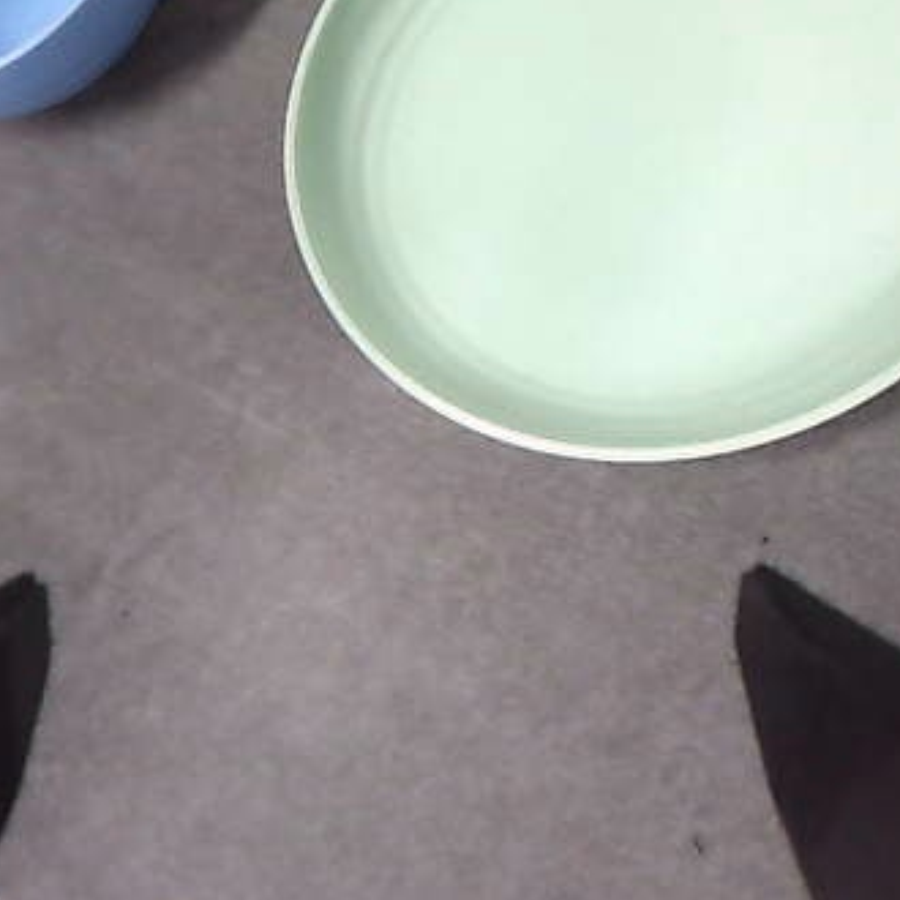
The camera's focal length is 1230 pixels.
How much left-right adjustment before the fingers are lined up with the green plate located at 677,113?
Relative to the jaws, the side-to-side position of the green plate located at 677,113 is 79mm to the right.
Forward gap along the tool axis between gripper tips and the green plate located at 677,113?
The green plate located at 677,113 lies ahead of the gripper tips, along the gripper axis, by 235mm.
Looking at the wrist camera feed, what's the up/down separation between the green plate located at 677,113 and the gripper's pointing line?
The up/down offset of the green plate located at 677,113 from the tool axis, in the gripper frame, is 1mm up.
